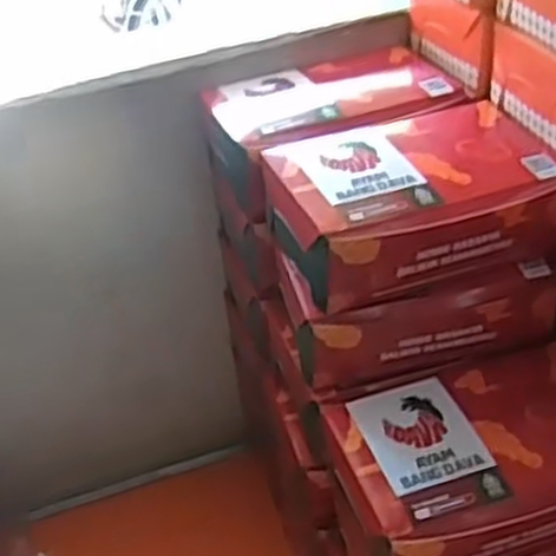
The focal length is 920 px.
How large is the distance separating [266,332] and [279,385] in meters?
0.043

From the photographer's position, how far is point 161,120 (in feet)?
2.387

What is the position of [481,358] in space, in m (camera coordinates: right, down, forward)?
(0.135, 0.053, 0.608)

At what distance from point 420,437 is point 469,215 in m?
0.140

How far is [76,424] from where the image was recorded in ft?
2.662

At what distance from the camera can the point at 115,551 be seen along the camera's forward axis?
32.12 inches

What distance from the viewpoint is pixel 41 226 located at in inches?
29.33

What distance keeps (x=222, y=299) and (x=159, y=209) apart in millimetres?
96

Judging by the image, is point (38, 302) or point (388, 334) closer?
point (388, 334)

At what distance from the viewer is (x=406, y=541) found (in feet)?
1.688

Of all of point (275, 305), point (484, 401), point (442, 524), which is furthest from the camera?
point (275, 305)

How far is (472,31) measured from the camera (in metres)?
0.658

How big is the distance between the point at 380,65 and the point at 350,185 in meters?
0.185

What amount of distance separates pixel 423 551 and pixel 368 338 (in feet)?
0.465

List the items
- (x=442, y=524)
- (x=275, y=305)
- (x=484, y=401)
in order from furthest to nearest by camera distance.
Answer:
1. (x=275, y=305)
2. (x=484, y=401)
3. (x=442, y=524)

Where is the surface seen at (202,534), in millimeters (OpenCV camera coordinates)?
(-67, 229, 815)

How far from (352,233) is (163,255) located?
272 mm

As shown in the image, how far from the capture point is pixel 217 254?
0.777 meters

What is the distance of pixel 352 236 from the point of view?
538mm

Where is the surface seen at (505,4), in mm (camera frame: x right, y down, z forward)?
(152, -183, 618)

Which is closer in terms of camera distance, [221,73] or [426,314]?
[426,314]

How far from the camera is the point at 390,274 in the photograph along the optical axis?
1.839 feet

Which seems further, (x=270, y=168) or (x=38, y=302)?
(x=38, y=302)
